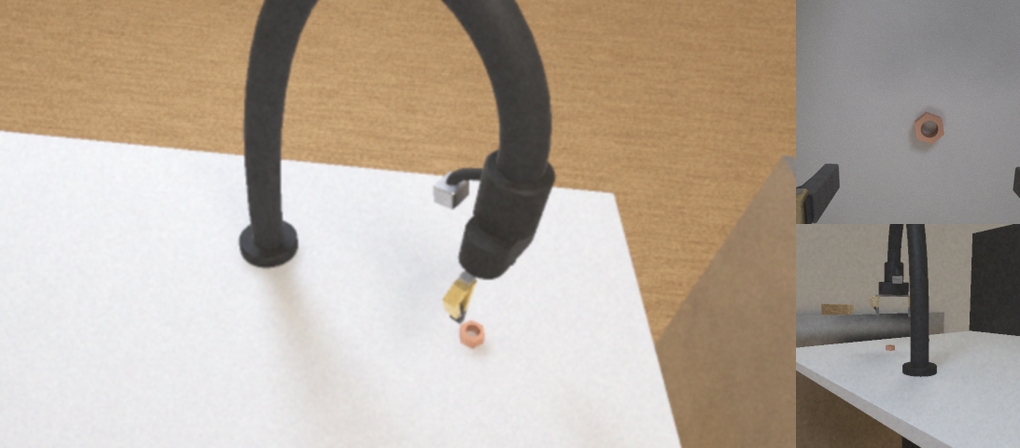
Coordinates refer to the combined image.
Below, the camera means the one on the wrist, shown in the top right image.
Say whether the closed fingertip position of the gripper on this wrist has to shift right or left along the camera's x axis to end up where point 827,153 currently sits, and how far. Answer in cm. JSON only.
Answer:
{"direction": "left", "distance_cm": 11.4}

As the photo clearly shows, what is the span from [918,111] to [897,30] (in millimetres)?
98

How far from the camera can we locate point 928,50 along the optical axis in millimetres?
234

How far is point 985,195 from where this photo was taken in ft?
0.859

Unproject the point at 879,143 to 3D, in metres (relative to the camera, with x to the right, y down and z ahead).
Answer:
(-0.036, 0.040, 0.253)

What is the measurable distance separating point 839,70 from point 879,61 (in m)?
0.048

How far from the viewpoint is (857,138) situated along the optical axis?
9.92 inches

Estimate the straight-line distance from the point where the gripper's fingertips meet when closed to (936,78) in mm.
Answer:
142

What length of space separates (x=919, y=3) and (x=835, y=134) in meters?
0.184

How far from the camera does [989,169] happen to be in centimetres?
25.6

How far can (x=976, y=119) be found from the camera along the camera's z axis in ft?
0.808

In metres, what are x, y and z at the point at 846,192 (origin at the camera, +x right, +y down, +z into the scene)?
(-0.080, 0.105, 0.263)

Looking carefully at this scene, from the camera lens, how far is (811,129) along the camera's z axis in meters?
0.251

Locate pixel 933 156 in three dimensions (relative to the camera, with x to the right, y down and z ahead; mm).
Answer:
(33, 57, 255)

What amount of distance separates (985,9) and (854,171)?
25.1cm

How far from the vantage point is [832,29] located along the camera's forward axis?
0.761 ft

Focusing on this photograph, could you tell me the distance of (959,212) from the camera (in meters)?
0.266

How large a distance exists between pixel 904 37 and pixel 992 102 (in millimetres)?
130

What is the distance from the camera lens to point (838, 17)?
230mm

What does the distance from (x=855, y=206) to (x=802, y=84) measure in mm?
169
